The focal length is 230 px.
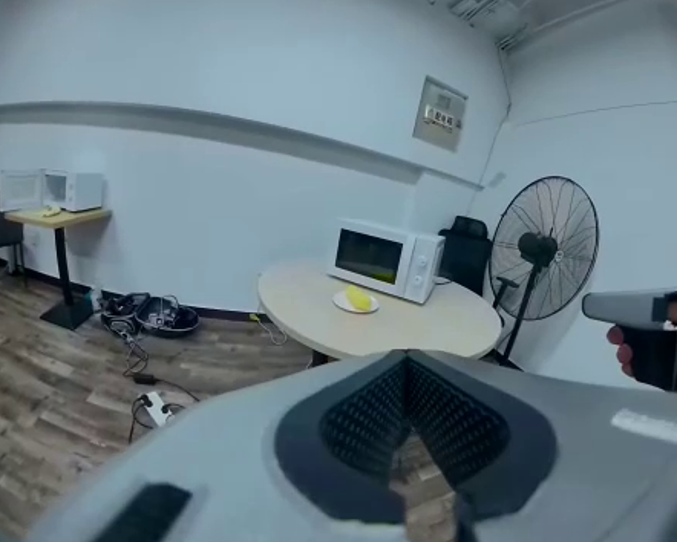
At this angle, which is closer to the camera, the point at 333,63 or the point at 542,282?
the point at 542,282

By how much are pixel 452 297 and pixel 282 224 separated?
131.0 centimetres

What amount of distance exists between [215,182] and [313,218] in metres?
0.76

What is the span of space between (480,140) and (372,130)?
105.0 cm

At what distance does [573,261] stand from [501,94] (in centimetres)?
187.7

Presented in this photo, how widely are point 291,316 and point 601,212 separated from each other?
1.78 metres

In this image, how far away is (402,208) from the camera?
6.061 feet

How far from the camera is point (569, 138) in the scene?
958 millimetres

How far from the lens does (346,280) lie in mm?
996

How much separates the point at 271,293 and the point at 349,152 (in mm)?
1338

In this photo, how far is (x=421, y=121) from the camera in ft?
4.99

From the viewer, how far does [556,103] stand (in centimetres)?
99.2

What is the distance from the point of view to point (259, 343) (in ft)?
5.56

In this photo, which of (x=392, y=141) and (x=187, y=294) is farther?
(x=187, y=294)

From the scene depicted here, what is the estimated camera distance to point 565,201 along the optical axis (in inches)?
29.39

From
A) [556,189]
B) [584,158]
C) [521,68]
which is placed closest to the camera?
[556,189]

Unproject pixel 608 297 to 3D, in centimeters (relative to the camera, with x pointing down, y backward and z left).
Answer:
(3.3, -11.1, -21.8)

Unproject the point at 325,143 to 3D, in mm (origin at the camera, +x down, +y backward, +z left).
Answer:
(-949, -1599, 132)

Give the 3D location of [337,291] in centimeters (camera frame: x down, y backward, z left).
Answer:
(7.8, -88.4, 0.4)

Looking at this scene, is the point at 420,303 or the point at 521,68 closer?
the point at 420,303

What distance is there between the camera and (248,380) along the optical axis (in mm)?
1352

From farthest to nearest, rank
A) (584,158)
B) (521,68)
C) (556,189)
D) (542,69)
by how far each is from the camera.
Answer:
(521,68), (542,69), (584,158), (556,189)

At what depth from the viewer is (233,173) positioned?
157.5 centimetres
